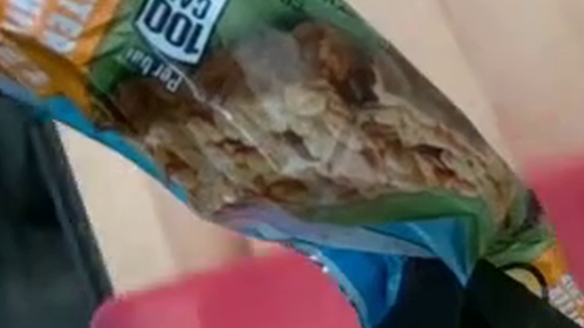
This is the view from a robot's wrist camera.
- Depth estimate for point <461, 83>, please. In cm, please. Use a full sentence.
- Seen from the camera, point <461, 83> lies at a depth of 32.4 cm.
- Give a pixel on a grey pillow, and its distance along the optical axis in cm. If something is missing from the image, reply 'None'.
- None
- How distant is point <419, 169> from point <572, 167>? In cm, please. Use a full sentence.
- The straight-line distance between point <572, 167> and point <419, 169> is 23.6 cm.
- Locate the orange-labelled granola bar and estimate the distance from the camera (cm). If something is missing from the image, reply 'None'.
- <244, 101>, 9.1 cm
